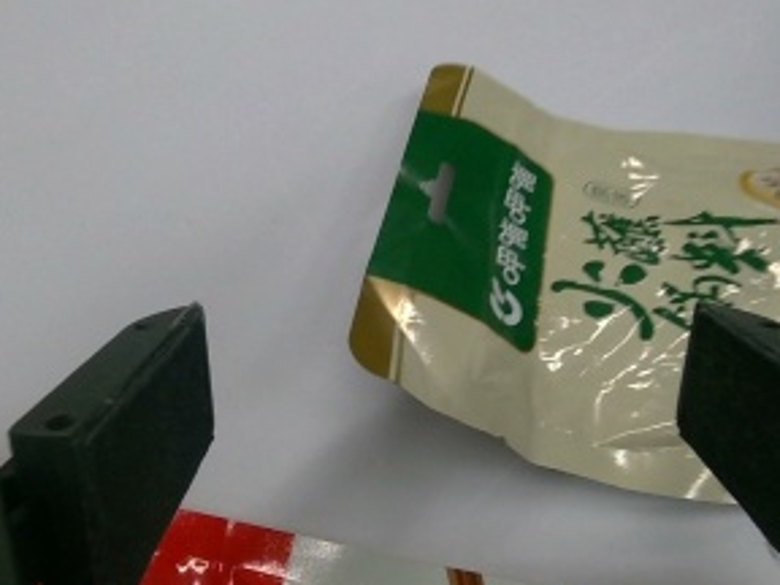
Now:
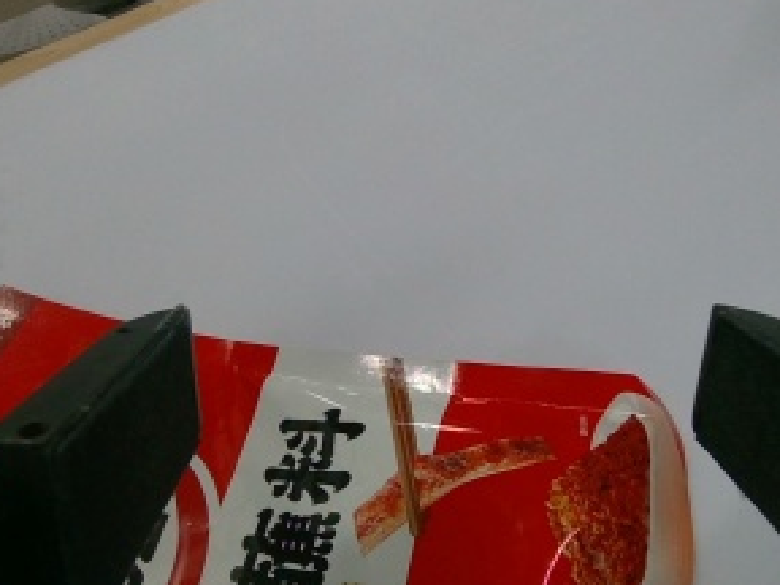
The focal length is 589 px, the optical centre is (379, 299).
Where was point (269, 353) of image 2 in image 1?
[281, 541]
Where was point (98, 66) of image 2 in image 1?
[1, 11]
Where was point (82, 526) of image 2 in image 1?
on the gripper
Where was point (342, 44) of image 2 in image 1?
[342, 11]
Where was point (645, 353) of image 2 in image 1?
out of view
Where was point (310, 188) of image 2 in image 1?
[314, 243]
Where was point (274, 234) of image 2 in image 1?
[269, 318]
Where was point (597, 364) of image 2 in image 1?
[738, 572]
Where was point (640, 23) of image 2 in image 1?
[726, 18]
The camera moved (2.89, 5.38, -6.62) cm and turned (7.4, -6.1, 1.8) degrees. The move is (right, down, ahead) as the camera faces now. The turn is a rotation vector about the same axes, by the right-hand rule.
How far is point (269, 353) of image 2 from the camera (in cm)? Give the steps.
In image 1: (281, 541)
Lens distortion: small
Corrected for the turn = (281, 541) rotated by (-7.4, 6.1, -1.8) degrees = (350, 634)
Disparity in y = 634 - 353 = 281 px
Pixels from centre = 634 - 299 = 335 px
Depth = (focal length * move down - pixels from centre * move ahead) / disparity = (589 * 5.38 - 335 * (-6.62)) / 281 = (3168.82 - (-2217.7)) / 281 = 5386.52 / 281 = 19.2 cm
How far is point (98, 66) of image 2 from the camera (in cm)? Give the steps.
In image 1: (1, 11)
Lens distortion: small
Corrected for the turn = (1, 11) rotated by (-7.4, 6.1, -1.8) degrees = (93, 123)
Disparity in y = 123 - 66 = 57 px
Pixels from centre = 123 - 299 = -176 px
Depth = (focal length * move down - pixels from centre * move ahead) / disparity = (589 * 5.38 - (-176) * (-6.62)) / 57 = (3168.82 - 1165.12) / 57 = 2003.7 / 57 = 35.2 cm
